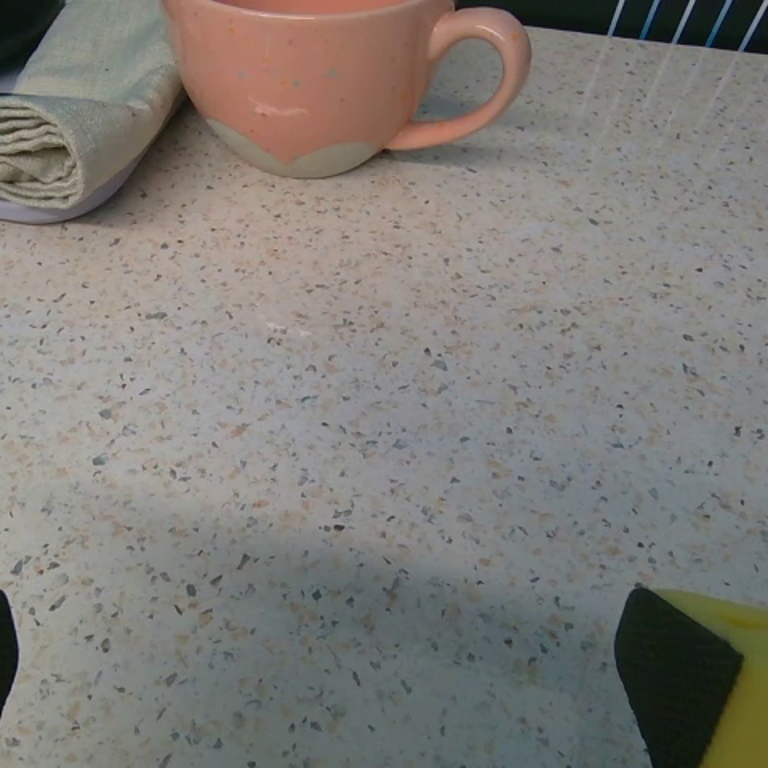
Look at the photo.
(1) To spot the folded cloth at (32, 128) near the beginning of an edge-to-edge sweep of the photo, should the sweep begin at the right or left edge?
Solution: left
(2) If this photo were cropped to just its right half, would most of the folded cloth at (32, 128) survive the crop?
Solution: no
